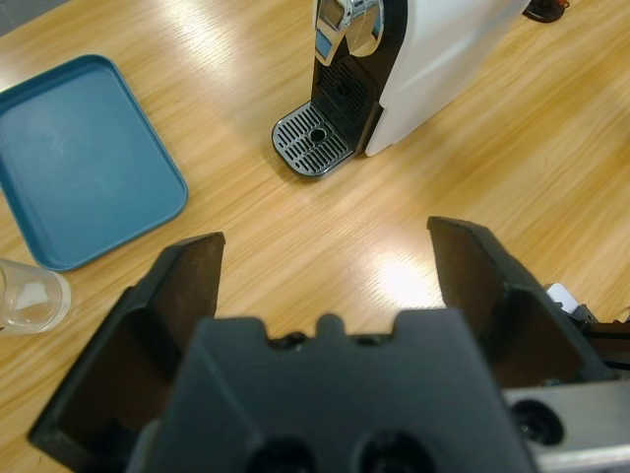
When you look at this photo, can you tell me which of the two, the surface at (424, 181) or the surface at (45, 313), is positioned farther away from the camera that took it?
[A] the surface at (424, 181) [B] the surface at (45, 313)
[A]
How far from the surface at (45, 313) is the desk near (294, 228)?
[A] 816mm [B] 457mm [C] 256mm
[C]
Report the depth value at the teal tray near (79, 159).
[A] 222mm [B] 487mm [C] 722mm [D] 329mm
[D]
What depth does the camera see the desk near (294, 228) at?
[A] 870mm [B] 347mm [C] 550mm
[B]
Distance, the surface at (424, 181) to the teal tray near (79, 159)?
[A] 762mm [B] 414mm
[B]
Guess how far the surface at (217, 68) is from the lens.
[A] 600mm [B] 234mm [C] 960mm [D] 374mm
[D]
